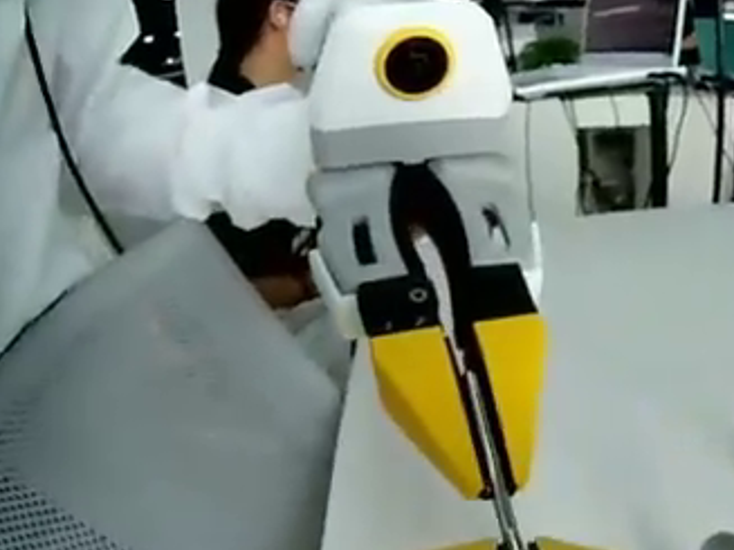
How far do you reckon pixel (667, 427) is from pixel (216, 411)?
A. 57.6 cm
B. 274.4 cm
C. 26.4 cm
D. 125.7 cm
C. 26.4 cm
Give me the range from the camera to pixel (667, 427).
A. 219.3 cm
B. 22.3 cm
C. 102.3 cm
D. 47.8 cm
B. 22.3 cm
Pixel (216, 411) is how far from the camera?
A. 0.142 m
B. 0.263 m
B. 0.263 m
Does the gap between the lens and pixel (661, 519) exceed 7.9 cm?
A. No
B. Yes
B. Yes
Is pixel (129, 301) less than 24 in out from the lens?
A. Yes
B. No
A. Yes
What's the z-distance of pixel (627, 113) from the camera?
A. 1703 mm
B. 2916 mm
A. 1703 mm
